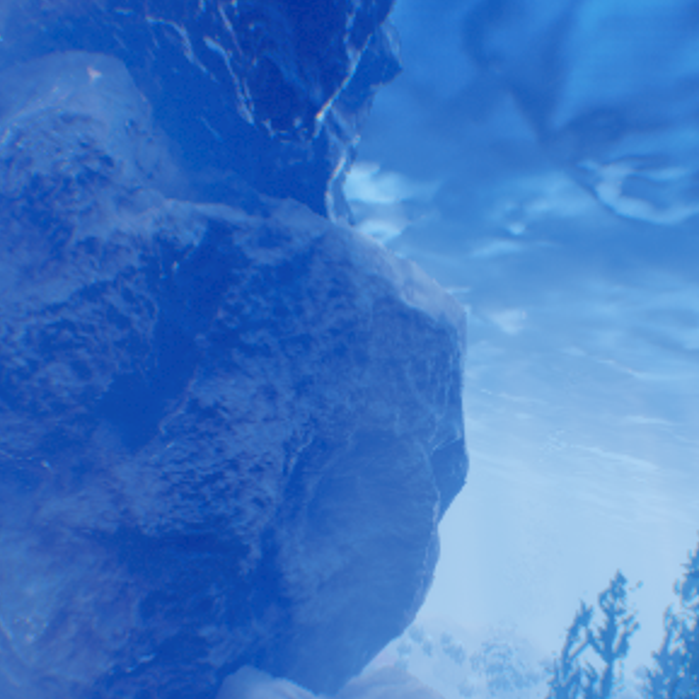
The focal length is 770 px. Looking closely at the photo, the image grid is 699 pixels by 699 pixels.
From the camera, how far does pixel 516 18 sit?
35.8 ft

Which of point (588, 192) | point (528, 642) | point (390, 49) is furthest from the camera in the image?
point (528, 642)

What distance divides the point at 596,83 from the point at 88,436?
8541mm

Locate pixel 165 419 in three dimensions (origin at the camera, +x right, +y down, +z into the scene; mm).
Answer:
(-2384, 1014, 10654)

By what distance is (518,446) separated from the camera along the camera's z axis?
42.5m

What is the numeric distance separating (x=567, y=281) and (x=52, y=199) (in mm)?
12034

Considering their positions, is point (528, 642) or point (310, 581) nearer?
point (310, 581)

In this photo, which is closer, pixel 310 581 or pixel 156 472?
pixel 156 472

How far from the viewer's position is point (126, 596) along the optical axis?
9.84m

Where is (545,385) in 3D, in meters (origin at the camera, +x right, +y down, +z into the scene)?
(7.40, 1.46, 28.27)

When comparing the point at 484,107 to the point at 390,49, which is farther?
the point at 484,107

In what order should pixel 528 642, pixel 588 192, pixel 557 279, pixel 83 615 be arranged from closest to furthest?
pixel 83 615
pixel 588 192
pixel 557 279
pixel 528 642

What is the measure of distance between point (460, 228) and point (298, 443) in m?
8.47

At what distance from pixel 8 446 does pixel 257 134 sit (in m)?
5.18

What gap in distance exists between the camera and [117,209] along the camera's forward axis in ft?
34.5

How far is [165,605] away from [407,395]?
15.9ft

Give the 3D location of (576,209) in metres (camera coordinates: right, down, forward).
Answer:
(4.48, -2.63, 15.12)

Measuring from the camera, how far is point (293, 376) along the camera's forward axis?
11.0m

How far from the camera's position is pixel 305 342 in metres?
11.2

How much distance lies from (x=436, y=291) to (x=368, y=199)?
5.55m

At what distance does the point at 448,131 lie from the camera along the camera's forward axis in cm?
1417

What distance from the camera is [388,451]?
12.5 meters

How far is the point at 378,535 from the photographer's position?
12600mm
